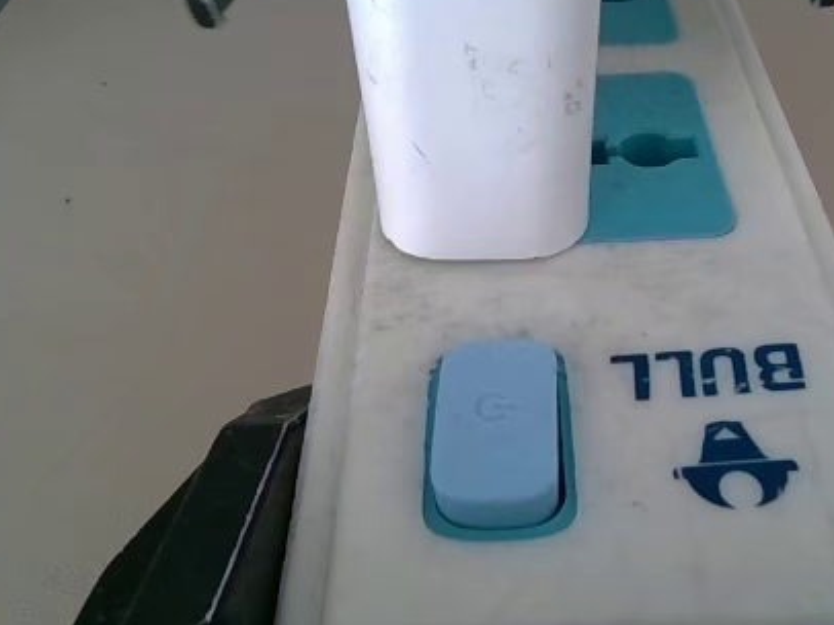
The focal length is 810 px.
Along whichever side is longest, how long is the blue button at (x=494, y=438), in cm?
1.7
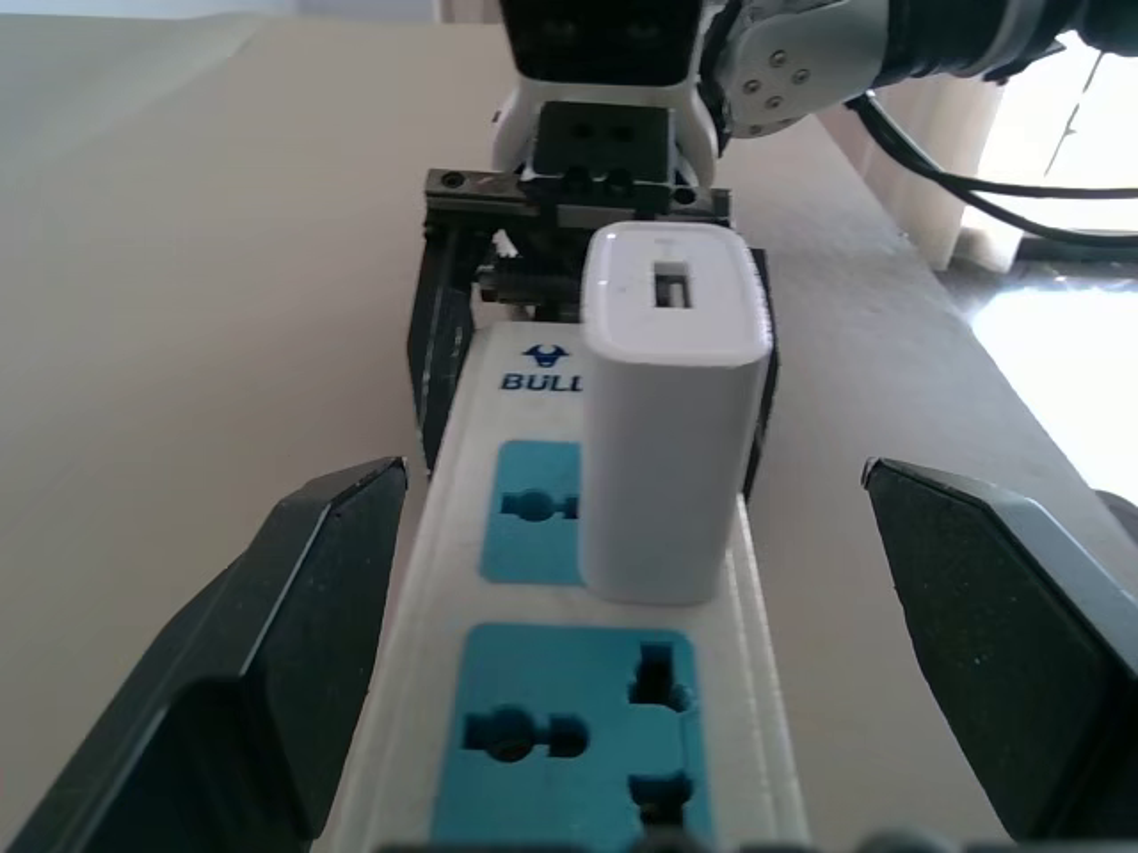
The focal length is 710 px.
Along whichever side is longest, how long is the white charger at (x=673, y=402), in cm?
5.7
